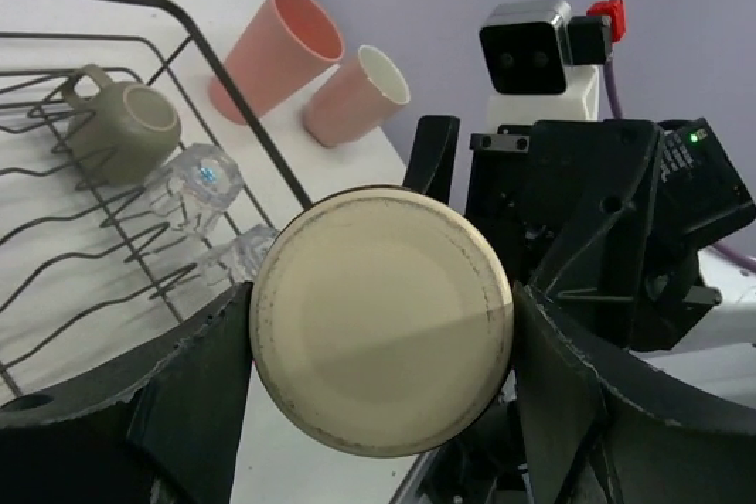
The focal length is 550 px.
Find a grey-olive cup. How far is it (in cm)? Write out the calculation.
Location: (122, 123)
Edge pixels: (70, 124), (179, 136)
Size in pixels = sqrt((179 - 70)**2 + (136 - 124)**2) = 110 px
Actual size ~ 7.3 cm
Distance = focal length * actual size / size in pixels = 550 * 7.3 / 110 = 36.5 cm
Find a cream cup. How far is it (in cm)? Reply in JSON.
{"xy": [377, 317], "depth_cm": 13.1}
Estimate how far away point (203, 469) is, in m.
0.105
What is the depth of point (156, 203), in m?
0.384
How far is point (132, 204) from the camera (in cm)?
42.5
